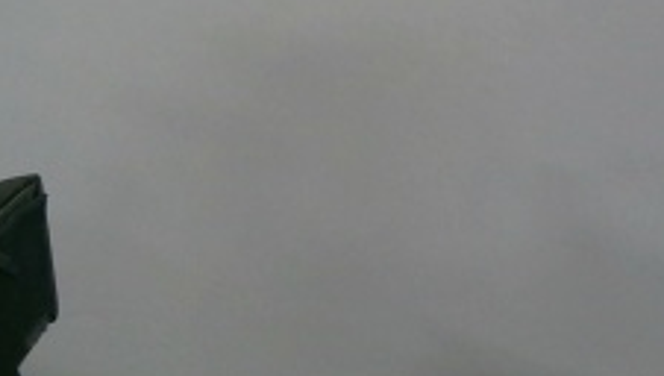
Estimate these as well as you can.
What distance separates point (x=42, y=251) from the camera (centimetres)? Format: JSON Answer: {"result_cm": 8.4}
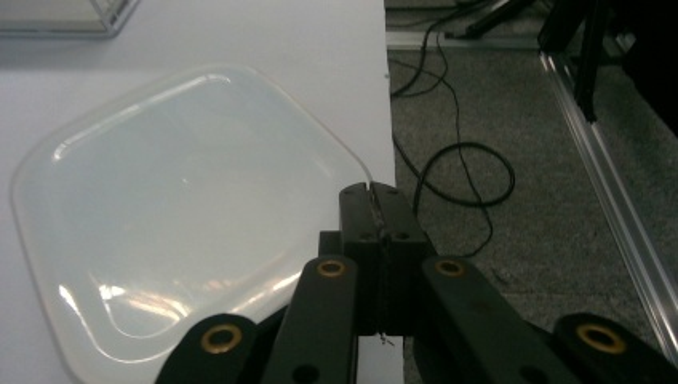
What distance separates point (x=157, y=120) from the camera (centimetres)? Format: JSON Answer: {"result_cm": 24.2}
